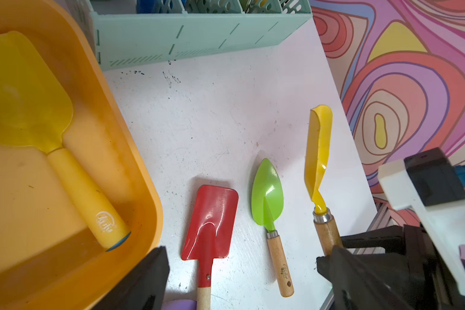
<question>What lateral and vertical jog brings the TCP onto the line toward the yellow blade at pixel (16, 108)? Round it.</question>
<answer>I'd say 20cm left and 4cm up.</answer>
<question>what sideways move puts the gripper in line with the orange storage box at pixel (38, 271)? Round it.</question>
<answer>Looks like 19cm left.</answer>
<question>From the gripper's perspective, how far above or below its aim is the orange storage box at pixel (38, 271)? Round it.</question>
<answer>Roughly 9cm down.</answer>
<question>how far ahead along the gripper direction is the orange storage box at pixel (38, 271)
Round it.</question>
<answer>The orange storage box at pixel (38, 271): 5cm.</answer>
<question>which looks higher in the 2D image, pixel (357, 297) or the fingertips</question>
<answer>In the 2D image, the fingertips appear higher than pixel (357, 297).</answer>
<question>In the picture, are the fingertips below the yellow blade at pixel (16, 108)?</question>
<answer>Yes.</answer>
